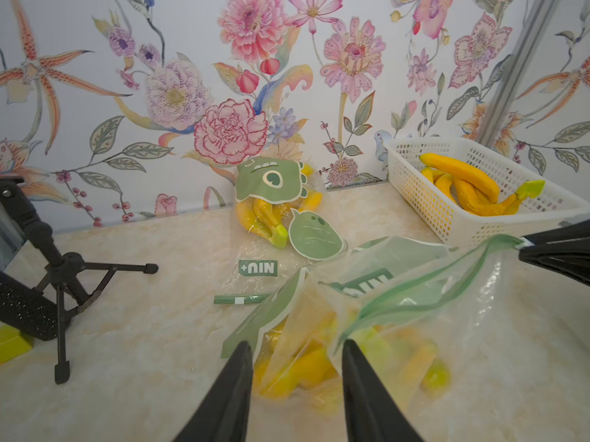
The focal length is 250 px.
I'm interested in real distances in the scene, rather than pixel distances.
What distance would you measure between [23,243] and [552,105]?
121.7 cm

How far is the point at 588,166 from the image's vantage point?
55.8 cm

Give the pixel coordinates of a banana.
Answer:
(311, 367)

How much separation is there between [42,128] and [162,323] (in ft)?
1.288

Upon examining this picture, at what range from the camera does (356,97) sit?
22.40 inches

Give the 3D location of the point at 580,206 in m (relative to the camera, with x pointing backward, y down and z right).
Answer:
(-0.437, -0.024, 0.514)

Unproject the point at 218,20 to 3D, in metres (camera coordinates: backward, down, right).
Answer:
(-0.424, -0.326, -0.131)

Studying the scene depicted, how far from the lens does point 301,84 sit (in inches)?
20.46

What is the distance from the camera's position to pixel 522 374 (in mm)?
319

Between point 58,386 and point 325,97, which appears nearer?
point 58,386

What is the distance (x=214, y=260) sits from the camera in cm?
45.7

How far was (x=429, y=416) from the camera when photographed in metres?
0.285

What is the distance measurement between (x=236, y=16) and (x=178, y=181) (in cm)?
32.6

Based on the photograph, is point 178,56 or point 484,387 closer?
point 484,387

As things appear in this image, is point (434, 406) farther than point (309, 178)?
No

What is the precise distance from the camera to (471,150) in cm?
65.1

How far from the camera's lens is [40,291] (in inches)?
12.77

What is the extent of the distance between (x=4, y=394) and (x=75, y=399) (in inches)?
3.24
